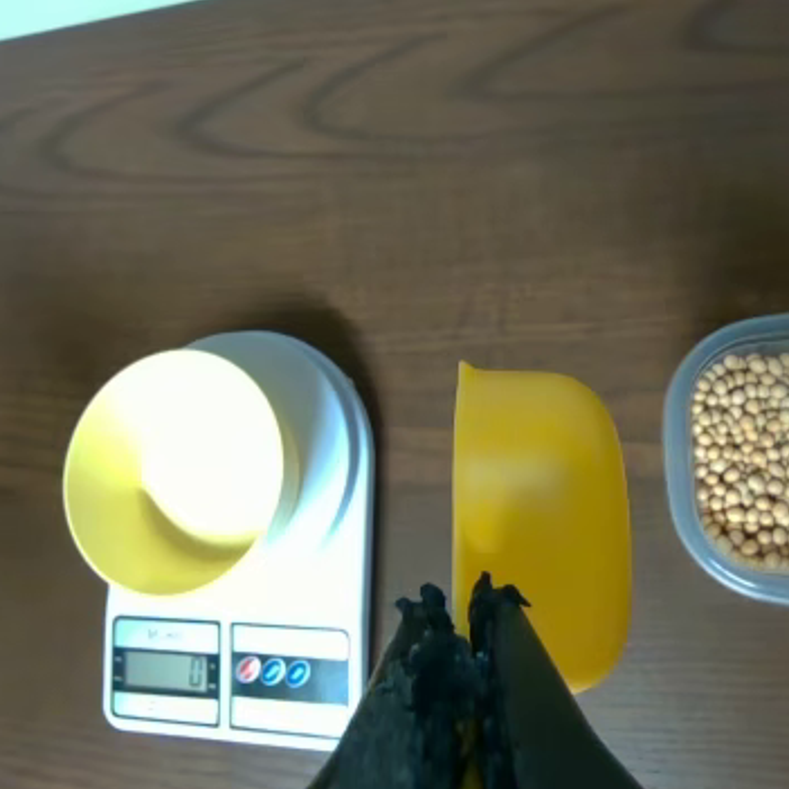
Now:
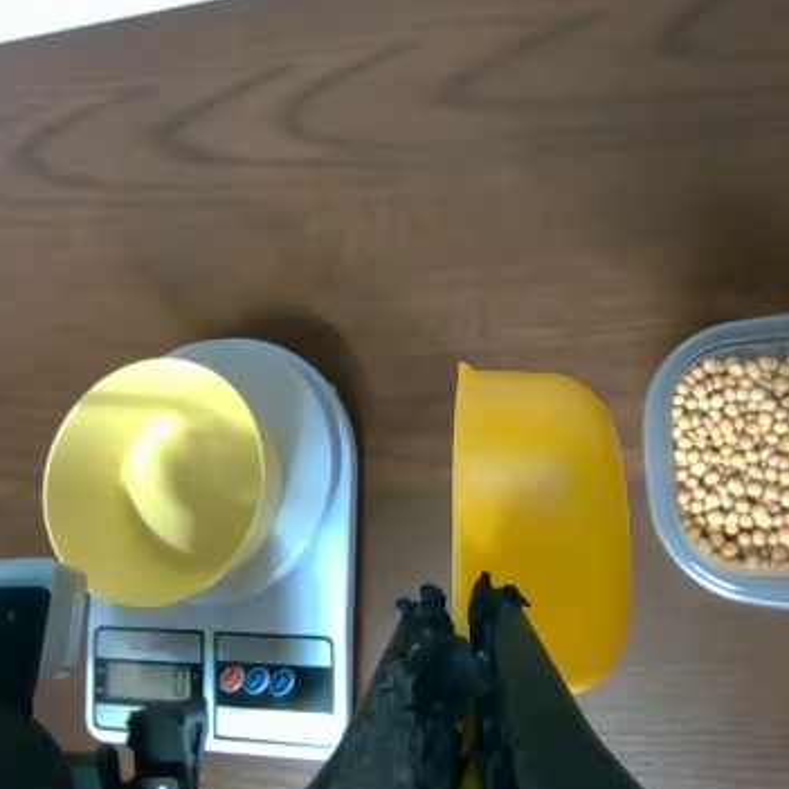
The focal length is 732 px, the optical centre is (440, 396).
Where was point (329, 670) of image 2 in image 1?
[344, 663]
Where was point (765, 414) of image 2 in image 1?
[787, 411]
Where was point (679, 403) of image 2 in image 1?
[700, 399]
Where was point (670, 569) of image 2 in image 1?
[690, 566]
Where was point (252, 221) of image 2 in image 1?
[271, 214]
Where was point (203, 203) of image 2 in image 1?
[222, 196]
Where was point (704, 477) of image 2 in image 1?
[724, 474]
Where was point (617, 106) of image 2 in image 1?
[638, 100]
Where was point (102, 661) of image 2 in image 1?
[120, 650]
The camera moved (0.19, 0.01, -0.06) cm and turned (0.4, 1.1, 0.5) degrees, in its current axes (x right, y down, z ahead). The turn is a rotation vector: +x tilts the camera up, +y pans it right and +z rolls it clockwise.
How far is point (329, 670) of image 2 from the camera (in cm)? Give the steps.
Same point in image 1: (344, 663)
Lens distortion: small
Corrected for the turn = (344, 663) rotated by (-0.4, -1.1, -0.5) degrees = (332, 670)
Parallax in x = 332 − 329 = 3 px, too small to triangulate
Depth by eye ≈ 37.2 cm
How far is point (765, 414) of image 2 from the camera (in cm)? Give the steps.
Same point in image 1: (787, 411)
Lens distortion: small
Corrected for the turn = (787, 411) rotated by (-0.4, -1.1, -0.5) degrees = (770, 413)
Parallax in x = 770 − 765 = 5 px, too small to triangulate
Depth by eye ≈ 31.7 cm
